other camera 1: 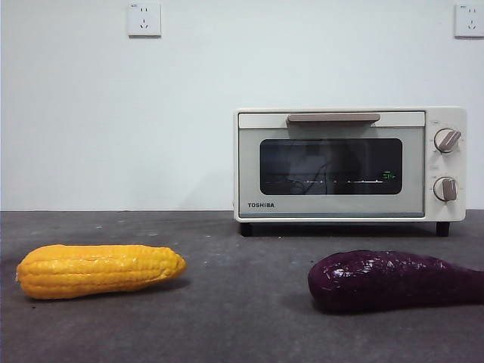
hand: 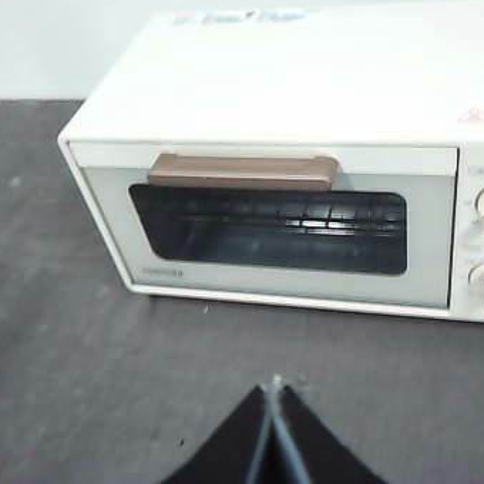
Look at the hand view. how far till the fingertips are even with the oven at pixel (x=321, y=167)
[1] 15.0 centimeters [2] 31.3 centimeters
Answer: [2]
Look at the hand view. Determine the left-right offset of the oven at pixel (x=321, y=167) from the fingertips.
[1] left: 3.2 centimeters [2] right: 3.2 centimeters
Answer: [2]
